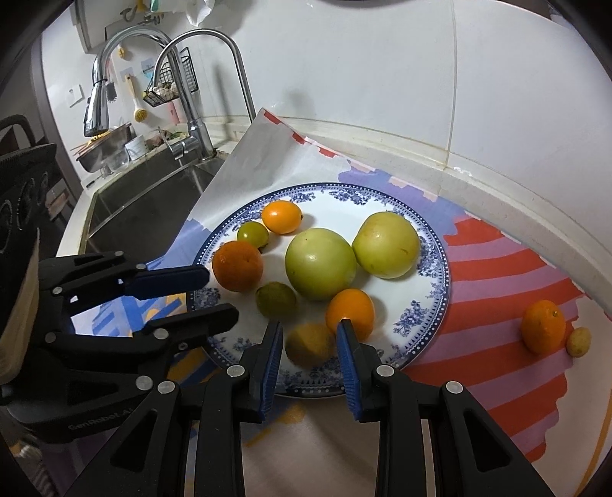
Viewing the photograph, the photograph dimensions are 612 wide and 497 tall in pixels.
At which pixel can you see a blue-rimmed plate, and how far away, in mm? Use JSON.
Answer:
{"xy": [432, 306], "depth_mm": 147}

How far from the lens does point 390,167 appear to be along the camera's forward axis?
10.15 inches

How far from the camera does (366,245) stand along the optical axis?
6.19 inches

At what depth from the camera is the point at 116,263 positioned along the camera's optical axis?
0.119 m

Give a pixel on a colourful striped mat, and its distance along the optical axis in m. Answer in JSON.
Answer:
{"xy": [490, 275], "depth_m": 0.165}

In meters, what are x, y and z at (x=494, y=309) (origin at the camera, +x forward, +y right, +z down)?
(0.144, 0.149, 0.038)

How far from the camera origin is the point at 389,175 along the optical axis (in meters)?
0.263

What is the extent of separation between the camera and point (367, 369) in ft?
0.263

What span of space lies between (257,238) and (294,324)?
85 millimetres

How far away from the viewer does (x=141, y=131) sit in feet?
2.291

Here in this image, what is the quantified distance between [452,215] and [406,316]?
0.136m

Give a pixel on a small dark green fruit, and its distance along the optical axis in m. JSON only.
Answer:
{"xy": [275, 299], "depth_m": 0.152}

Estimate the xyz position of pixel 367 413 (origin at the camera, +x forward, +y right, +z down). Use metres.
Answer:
(0.065, 0.019, 0.050)

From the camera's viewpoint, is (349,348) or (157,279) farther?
(157,279)

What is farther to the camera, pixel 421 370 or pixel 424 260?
pixel 424 260

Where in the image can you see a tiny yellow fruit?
(578, 341)

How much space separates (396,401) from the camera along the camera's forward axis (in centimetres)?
6.1

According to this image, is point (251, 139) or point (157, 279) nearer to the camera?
point (157, 279)

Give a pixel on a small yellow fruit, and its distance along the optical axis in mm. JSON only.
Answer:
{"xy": [309, 344], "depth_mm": 132}

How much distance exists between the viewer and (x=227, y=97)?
432mm

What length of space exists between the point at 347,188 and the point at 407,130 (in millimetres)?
102

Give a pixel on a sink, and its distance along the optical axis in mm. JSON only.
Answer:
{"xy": [145, 202], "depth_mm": 428}

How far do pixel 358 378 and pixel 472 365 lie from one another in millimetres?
110
